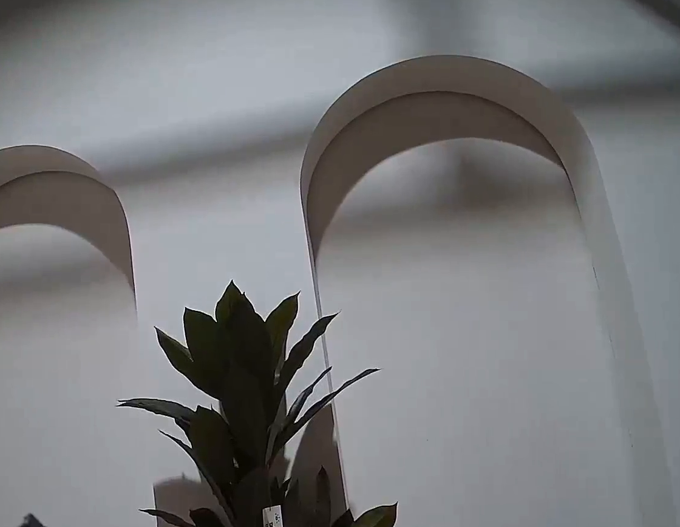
Report the depth value at the spot at (566,369). Use feet. Number only. 5.5
What's the distance to the spot at (220,147) from the camera position (feet)? Number only. 5.6
Report the depth value at the spot at (439,350). Use feet. Number only. 5.6
What is the depth value of the spot at (672,248) (feet)? Number only. 5.2
